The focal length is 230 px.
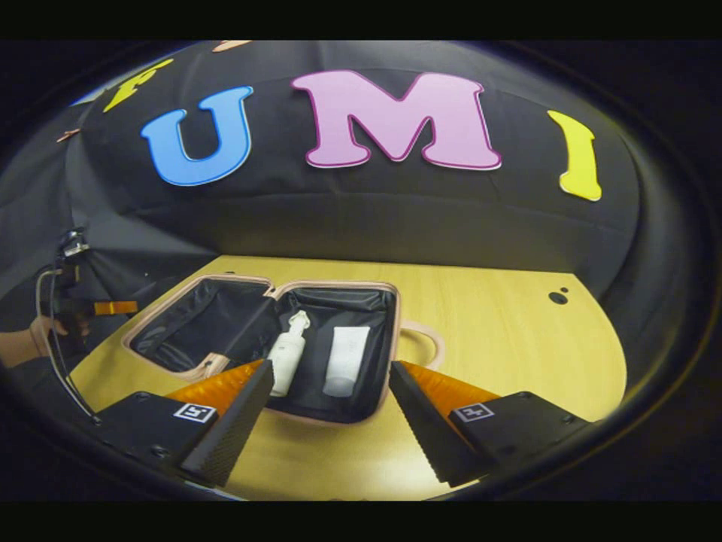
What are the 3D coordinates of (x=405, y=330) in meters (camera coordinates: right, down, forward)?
(0.083, 0.119, 0.390)

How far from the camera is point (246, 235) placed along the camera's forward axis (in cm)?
57.4

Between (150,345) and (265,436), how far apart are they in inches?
12.36

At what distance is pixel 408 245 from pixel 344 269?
0.175 m

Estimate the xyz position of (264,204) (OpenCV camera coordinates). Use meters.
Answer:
(-0.224, -0.187, 0.490)

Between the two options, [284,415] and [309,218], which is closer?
[284,415]

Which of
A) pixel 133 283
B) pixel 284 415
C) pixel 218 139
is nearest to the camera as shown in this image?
pixel 284 415

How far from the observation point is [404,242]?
521 millimetres

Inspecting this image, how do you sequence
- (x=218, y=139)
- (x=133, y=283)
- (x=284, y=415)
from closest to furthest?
(x=284, y=415), (x=218, y=139), (x=133, y=283)

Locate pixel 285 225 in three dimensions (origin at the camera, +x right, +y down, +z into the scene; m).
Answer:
(-0.183, -0.131, 0.536)

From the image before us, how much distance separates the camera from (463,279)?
1.707ft

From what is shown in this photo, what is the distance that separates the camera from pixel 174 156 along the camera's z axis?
0.315 meters

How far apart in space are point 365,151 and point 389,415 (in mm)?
486

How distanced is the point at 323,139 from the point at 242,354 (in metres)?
0.454

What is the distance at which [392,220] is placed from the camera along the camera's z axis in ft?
1.576

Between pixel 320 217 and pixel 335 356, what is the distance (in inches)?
13.48

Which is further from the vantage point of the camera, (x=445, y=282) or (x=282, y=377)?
(x=445, y=282)

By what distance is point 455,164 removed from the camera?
354 mm

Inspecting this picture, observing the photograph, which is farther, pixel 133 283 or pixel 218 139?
pixel 133 283

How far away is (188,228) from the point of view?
19.40 inches

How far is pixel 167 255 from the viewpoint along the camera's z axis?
53.0 cm

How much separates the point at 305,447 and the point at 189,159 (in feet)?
2.232

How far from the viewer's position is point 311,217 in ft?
1.659
